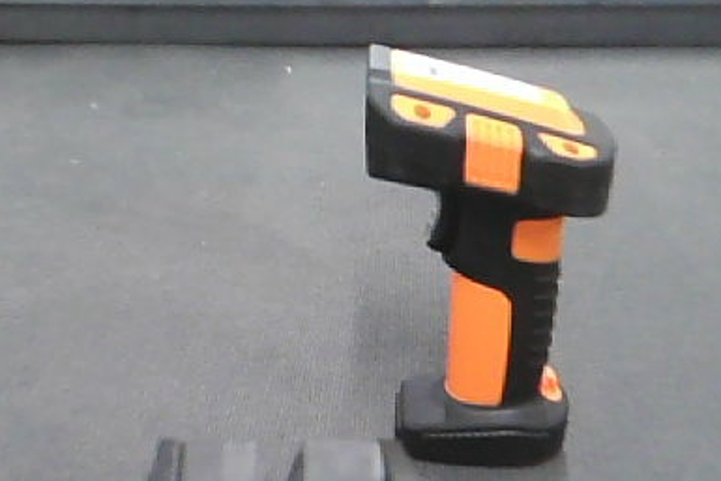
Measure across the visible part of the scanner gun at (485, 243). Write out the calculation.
True span ~ 17.6 cm
Edges: (477, 465), (492, 74)
Span in pixels = sqrt((492 - 477)**2 + (465 - 74)**2) = 391 px
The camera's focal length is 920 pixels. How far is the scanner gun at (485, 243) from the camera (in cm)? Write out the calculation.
Depth = focal length * true span / span in pixels = 920 * 17.6 / 391 = 41.4 cm
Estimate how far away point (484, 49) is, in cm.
92.3
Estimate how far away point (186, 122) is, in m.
0.797
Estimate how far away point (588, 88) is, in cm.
81.8
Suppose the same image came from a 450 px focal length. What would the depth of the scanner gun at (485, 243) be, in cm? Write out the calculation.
Depth = focal length * true span / span in pixels = 450 * 17.6 / 391 = 20.3 cm
